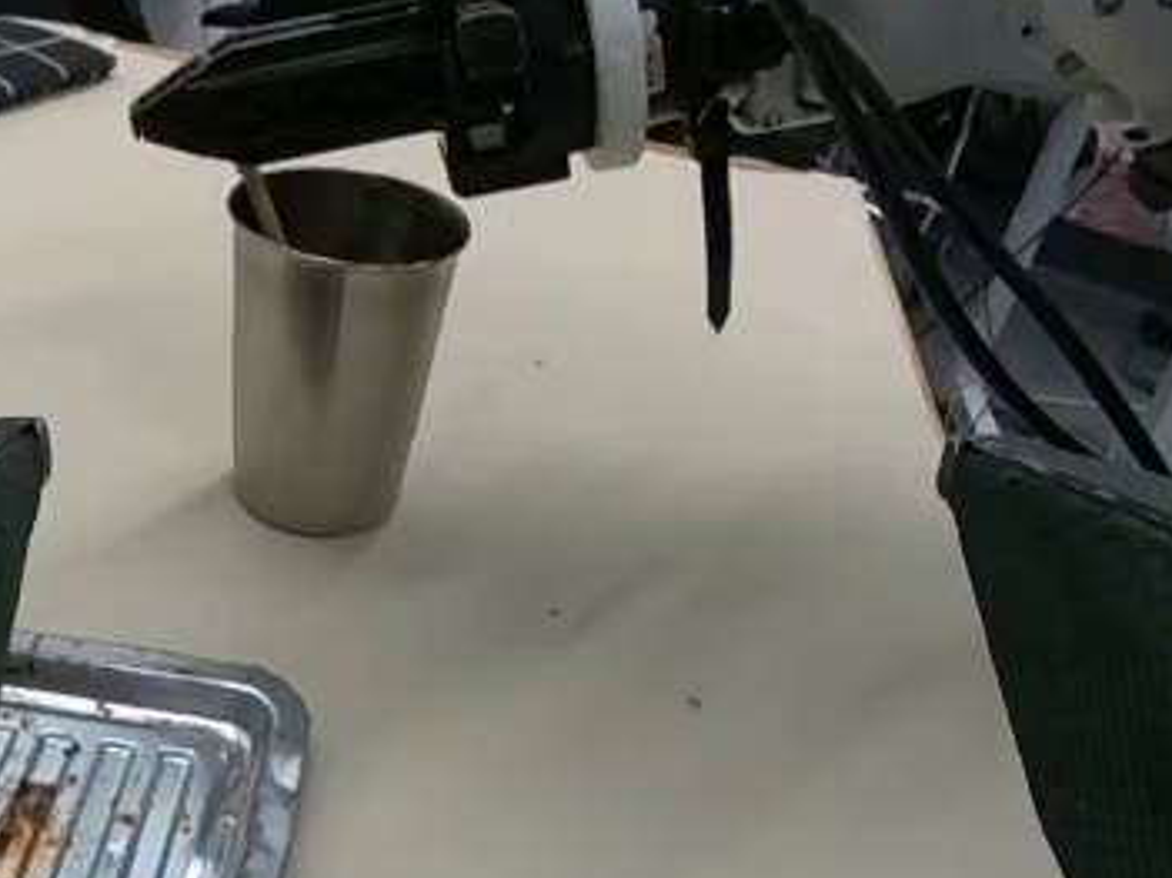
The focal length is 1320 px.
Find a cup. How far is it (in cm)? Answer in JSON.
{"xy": [335, 328], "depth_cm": 31.7}
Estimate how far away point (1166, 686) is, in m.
0.073
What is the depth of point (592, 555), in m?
0.364
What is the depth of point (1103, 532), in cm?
8.1
